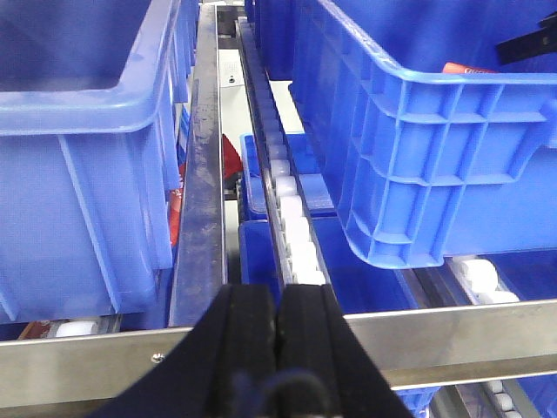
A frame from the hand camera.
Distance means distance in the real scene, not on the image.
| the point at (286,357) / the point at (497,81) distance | 9.5 inches |
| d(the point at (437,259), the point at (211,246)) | 7.0 inches |
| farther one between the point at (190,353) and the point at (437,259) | The point at (437,259) |
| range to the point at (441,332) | 11.7 inches |
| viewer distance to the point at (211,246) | 13.1 inches |
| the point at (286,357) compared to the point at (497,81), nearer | The point at (286,357) |
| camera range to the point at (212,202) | 15.0 inches |
